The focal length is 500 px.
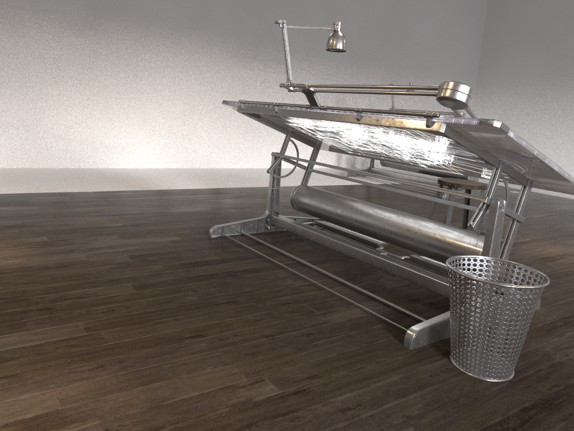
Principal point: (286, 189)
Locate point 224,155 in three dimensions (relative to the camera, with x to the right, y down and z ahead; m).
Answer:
(-0.89, -0.49, 7.04)

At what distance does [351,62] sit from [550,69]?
3.75 m

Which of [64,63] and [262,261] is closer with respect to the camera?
[262,261]

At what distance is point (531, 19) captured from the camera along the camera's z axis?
9134 mm

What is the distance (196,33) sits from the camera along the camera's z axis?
6.48 metres

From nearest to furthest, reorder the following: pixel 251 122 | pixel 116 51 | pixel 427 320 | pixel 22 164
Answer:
pixel 427 320, pixel 22 164, pixel 116 51, pixel 251 122

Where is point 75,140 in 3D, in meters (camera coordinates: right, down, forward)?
(-2.49, -0.58, 5.86)

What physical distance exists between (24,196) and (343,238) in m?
2.64

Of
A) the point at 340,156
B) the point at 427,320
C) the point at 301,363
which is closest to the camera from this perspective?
the point at 301,363

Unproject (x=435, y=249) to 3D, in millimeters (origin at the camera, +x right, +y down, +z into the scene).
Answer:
(761, 307, 2549)

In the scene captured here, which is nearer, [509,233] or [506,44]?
[509,233]

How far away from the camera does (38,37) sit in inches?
215

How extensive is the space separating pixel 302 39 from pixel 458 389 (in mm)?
6478

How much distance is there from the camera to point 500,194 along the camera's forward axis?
672 centimetres

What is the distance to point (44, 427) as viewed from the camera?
4.32ft

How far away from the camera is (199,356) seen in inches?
69.3

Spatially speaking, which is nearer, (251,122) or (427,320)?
(427,320)

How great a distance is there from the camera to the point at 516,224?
92.4 inches

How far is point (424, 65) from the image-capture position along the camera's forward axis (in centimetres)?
911

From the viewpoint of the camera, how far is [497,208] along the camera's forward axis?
213 cm

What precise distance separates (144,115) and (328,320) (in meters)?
4.81

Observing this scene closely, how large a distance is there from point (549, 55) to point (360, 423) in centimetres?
921

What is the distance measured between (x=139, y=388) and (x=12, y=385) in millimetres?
373
